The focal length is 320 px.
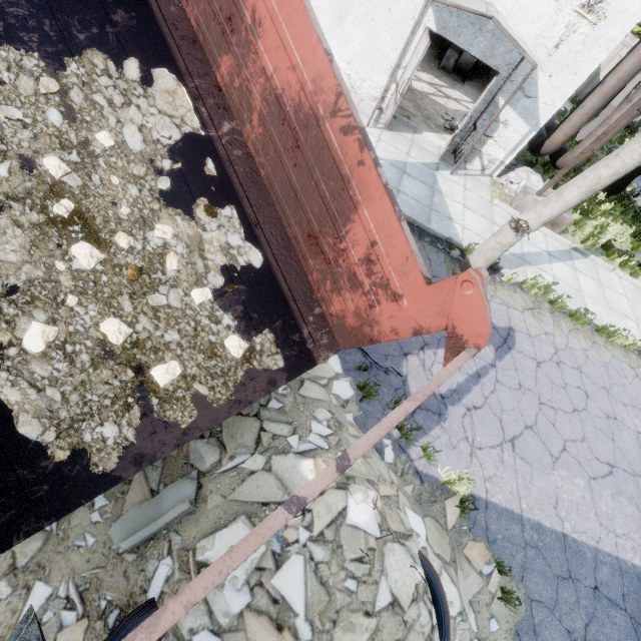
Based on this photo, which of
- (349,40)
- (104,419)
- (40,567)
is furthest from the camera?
(349,40)

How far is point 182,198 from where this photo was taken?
2932 mm

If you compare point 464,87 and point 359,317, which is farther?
point 464,87

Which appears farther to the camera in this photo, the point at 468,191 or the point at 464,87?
the point at 464,87

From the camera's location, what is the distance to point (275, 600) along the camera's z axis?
2662 millimetres

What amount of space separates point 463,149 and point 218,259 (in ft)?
35.5

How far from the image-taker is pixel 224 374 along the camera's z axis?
9.16 feet

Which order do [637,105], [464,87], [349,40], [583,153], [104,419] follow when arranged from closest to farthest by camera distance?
[104,419]
[637,105]
[583,153]
[349,40]
[464,87]

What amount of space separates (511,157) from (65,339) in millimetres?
12621

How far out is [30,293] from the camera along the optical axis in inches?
87.2

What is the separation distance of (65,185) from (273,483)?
323 centimetres

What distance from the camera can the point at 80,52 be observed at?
2.72 metres

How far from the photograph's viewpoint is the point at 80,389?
2.26 m

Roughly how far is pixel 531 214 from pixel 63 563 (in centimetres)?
825

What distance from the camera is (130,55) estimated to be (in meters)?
2.94

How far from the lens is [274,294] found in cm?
323

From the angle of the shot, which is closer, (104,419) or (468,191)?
(104,419)

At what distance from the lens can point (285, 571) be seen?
2797 mm

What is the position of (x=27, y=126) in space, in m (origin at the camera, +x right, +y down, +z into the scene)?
(-2.19, -1.45, 2.39)

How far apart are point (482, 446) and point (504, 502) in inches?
32.2

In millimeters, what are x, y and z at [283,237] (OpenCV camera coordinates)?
(-390, -882, 3420)

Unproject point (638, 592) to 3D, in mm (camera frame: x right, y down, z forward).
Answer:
(4911, 4199, 4949)

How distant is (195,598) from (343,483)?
261cm
